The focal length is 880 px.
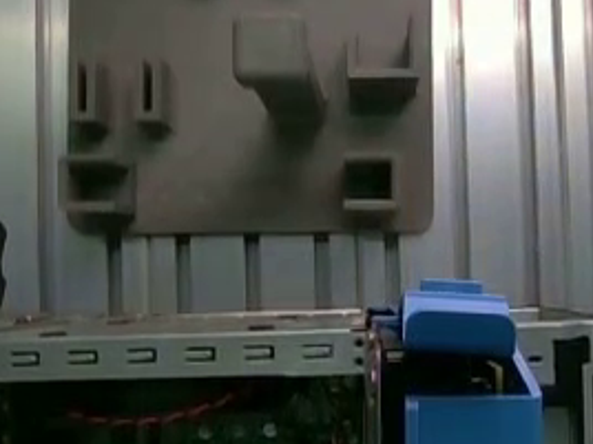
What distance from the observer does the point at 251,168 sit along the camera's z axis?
19.67 inches

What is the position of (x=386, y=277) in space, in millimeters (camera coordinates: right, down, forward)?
(51, 32, 496)

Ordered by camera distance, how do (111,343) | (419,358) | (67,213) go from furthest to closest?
(67,213)
(111,343)
(419,358)

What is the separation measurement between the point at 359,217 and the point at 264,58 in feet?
0.502

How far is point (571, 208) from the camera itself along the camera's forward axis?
1.603 ft

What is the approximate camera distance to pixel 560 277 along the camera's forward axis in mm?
486

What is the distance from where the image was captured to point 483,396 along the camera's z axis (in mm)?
122

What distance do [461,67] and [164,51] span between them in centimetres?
16.9

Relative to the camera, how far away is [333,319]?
1.324ft

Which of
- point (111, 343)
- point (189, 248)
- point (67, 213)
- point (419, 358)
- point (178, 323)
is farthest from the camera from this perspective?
point (189, 248)

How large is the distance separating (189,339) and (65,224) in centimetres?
21.0

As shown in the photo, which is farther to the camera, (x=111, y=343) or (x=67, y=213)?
(x=67, y=213)

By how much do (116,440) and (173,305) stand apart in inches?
3.15

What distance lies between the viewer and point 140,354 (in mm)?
332

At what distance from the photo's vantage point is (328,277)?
49.9cm

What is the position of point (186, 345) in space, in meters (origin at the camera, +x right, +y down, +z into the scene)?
(-0.040, 0.046, 0.331)

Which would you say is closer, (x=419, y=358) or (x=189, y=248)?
(x=419, y=358)

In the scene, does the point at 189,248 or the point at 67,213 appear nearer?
the point at 67,213

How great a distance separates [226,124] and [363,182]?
0.290ft

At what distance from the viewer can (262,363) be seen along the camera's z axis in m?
0.327

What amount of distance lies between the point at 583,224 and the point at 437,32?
0.456ft

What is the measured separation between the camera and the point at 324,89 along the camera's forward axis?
1.635 ft

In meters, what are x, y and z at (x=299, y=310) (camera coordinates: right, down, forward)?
(0.003, 0.050, 0.498)
